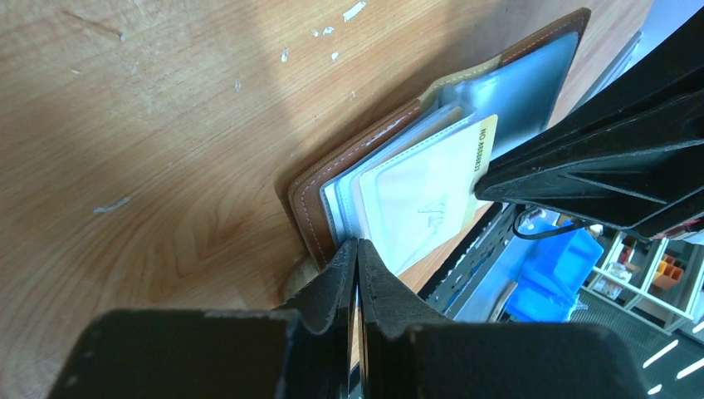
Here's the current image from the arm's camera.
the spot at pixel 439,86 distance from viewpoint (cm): 13
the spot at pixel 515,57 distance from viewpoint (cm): 14
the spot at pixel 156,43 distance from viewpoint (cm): 7
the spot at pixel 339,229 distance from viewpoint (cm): 13
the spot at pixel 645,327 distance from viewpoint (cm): 403
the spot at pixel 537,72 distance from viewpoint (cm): 15
